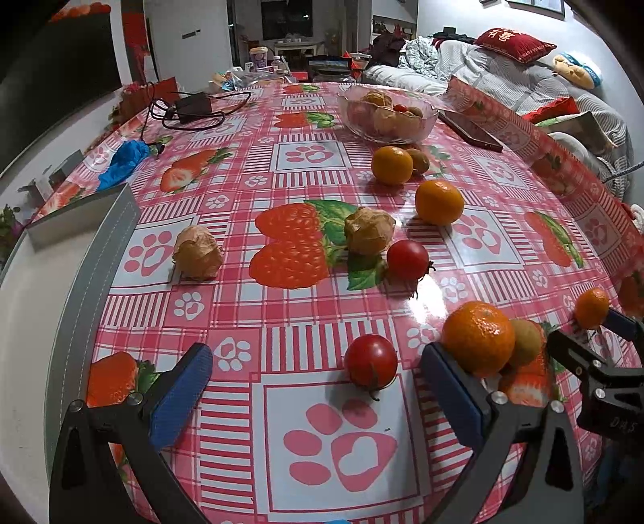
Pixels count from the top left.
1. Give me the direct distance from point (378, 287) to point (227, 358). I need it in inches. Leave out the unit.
3
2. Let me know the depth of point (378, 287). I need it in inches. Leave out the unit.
5
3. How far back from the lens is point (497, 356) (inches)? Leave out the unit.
3
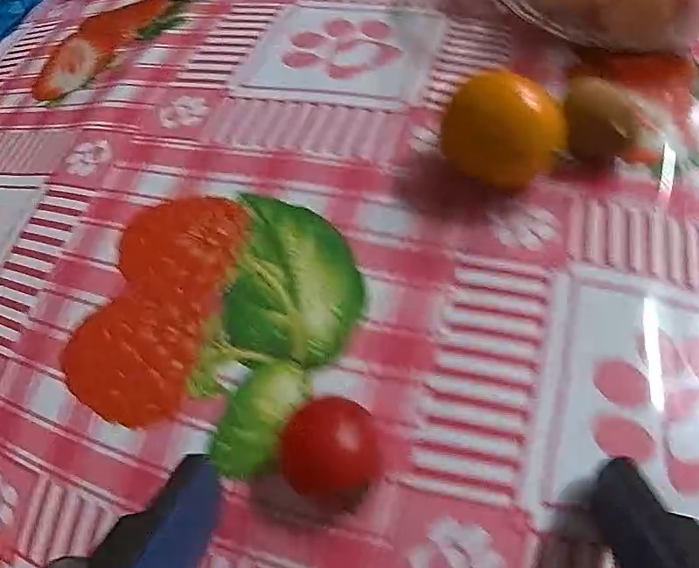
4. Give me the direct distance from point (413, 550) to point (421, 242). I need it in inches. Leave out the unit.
3
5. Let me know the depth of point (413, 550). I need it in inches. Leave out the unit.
4
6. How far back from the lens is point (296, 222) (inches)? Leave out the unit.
6
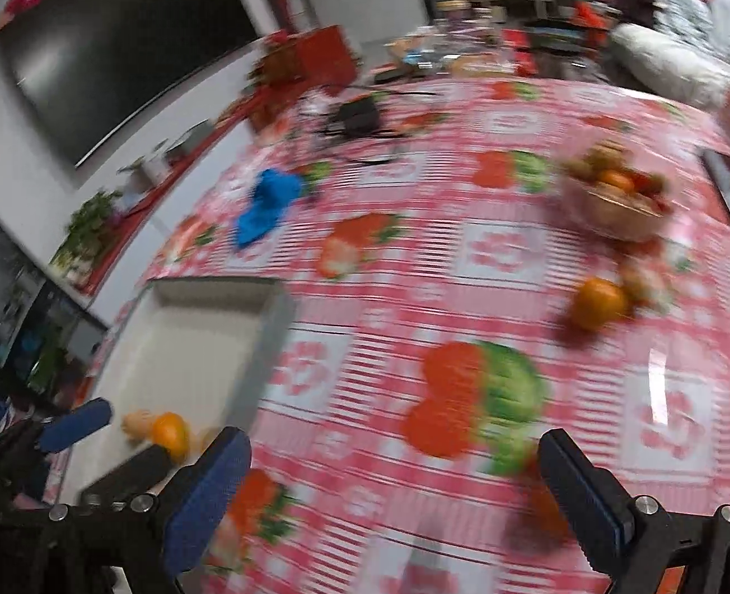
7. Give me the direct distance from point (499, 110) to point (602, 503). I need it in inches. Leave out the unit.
19
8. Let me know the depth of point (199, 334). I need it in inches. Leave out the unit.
12
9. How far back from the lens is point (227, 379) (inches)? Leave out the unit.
10
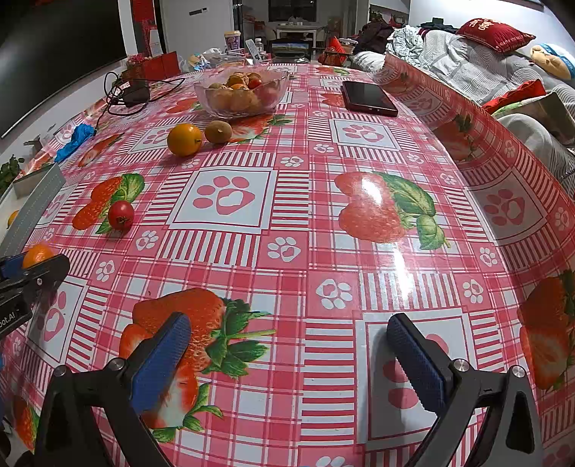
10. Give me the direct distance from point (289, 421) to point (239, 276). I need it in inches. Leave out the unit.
3
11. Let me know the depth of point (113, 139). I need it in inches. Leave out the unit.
11
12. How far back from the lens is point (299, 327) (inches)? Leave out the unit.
4
